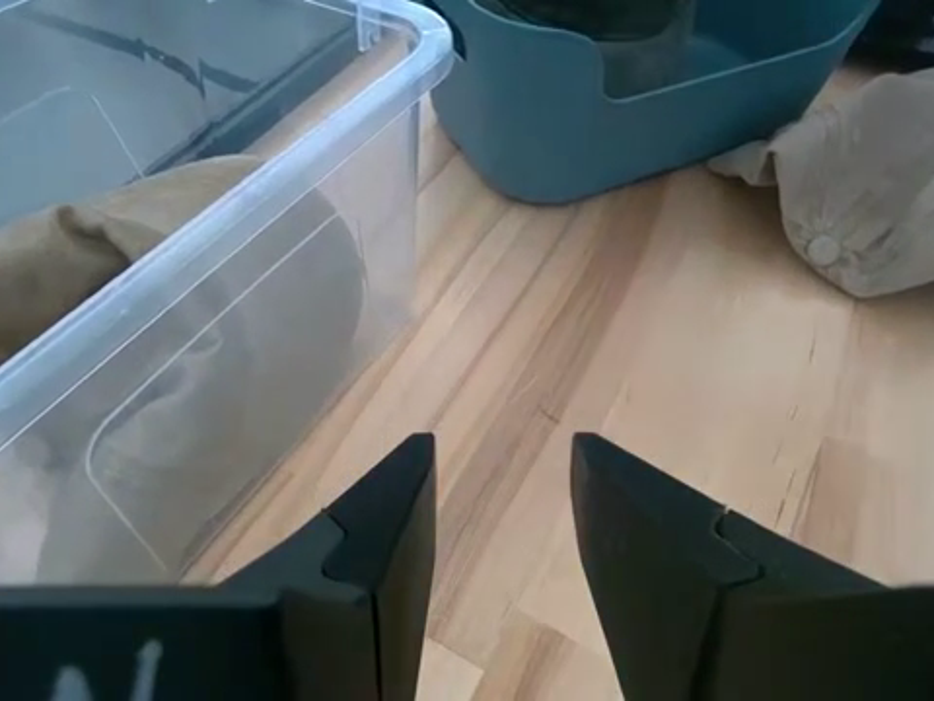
Give the vertical distance between the gripper's pointing direction and the beige hat seen at (x=913, y=168) in the hand-mounted camera view. Use inches. Number only. Use signs: + is up.
1.4

Determine the left-right offset of the beige hat seen at (x=913, y=168) from the fingertips. Use inches. Number only. Positive means right.
9.6

Where along the depth axis is the beige hat seen at (x=913, y=168), counting from the camera in inches? Number only.
13.4

